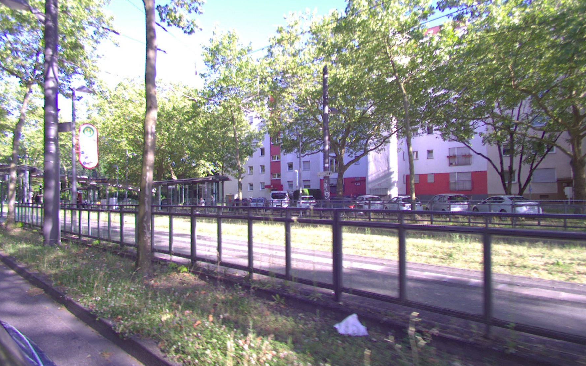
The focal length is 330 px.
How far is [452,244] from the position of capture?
9.21 m

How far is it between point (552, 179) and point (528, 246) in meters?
30.2

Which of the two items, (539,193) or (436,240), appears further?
(539,193)

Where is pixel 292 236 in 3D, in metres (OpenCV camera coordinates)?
(-0.03, 1.74, 10.98)

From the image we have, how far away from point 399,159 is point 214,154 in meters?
22.8

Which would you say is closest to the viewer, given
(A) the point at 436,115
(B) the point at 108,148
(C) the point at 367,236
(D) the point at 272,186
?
(C) the point at 367,236

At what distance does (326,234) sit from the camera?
12015 millimetres

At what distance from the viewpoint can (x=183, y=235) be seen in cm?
938

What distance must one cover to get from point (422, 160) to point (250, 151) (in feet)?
66.5

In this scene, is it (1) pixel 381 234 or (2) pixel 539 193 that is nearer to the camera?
(1) pixel 381 234

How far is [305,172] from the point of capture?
48897 millimetres

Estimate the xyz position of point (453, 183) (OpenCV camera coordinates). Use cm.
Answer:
(1817, 0, 3730)

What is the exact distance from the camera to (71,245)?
810 cm

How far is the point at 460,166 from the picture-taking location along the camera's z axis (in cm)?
3686

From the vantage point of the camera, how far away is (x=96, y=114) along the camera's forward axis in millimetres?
38610

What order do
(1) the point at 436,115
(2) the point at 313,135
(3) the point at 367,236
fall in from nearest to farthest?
(3) the point at 367,236, (1) the point at 436,115, (2) the point at 313,135

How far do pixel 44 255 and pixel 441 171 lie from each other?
125 feet

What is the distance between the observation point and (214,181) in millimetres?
24182

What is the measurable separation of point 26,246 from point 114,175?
48774 millimetres

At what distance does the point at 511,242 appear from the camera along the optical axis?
9.57 metres

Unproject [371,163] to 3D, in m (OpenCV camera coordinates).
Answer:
(9.11, -2.20, 38.61)

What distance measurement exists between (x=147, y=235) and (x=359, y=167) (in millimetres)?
37062

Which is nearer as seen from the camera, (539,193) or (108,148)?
(539,193)
